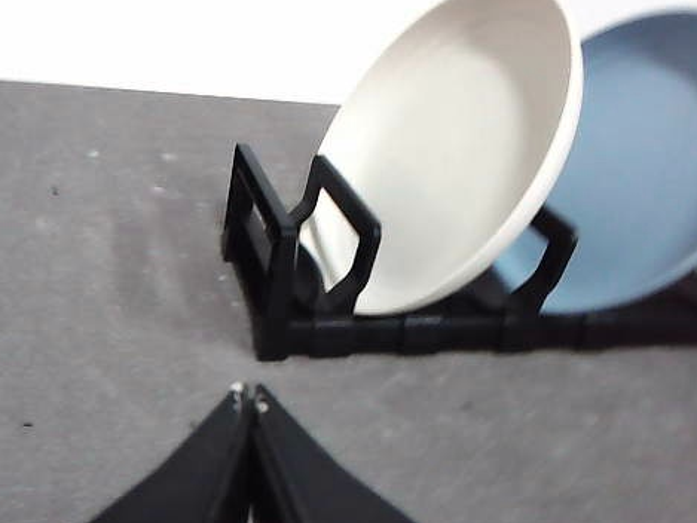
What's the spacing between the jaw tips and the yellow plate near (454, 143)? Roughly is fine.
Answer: The yellow plate near (454, 143) sits 0.31 meters from the gripper's fingertips.
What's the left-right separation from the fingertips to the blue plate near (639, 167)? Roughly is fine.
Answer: Centering the tool tip on the blue plate near (639, 167) calls for a sideways translation of 0.24 meters right.
